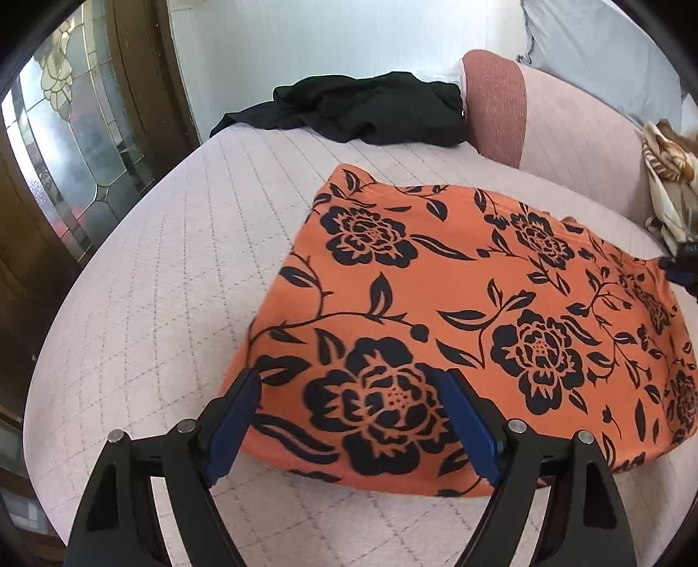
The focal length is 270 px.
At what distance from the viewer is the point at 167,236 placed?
0.854ft

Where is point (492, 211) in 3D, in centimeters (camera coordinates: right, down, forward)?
(14.4, -8.7, 22.4)

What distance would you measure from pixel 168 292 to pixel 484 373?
0.259 m

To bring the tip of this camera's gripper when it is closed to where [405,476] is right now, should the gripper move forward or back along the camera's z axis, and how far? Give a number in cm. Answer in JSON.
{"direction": "back", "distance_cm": 2.6}

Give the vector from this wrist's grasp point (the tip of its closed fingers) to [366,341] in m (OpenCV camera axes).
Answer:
(0.011, -0.012, 0.015)

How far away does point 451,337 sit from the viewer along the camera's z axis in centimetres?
14.8

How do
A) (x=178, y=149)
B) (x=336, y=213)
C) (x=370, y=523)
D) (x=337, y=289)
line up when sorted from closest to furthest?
(x=370, y=523), (x=337, y=289), (x=336, y=213), (x=178, y=149)

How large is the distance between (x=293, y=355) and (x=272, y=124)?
0.480 meters

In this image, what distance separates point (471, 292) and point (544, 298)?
0.220 ft

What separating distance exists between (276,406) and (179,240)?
233mm

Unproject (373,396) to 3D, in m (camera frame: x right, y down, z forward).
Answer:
(0.013, 0.049, 0.128)

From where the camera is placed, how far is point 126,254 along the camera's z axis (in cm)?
25.1

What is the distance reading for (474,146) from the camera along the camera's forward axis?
42.2 cm

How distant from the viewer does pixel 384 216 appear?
8.36 inches

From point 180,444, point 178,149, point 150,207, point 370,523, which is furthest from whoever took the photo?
point 178,149

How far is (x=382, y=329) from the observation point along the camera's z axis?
0.151 m

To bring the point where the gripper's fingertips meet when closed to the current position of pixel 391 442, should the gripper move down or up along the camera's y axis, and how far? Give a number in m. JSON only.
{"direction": "down", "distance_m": 0.034}

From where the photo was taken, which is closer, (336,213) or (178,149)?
(336,213)

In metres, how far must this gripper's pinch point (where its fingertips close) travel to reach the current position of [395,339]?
0.034

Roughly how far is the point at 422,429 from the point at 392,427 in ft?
0.050

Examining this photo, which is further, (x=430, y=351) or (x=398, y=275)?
(x=398, y=275)

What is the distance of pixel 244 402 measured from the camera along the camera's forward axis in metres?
0.094

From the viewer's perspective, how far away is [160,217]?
0.291 metres

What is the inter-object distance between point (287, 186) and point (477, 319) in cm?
25.7

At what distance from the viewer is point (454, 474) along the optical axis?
10.3 centimetres

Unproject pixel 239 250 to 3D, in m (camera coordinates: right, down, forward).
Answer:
(-0.100, -0.046, 0.232)

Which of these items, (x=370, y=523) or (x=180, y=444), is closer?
(x=180, y=444)
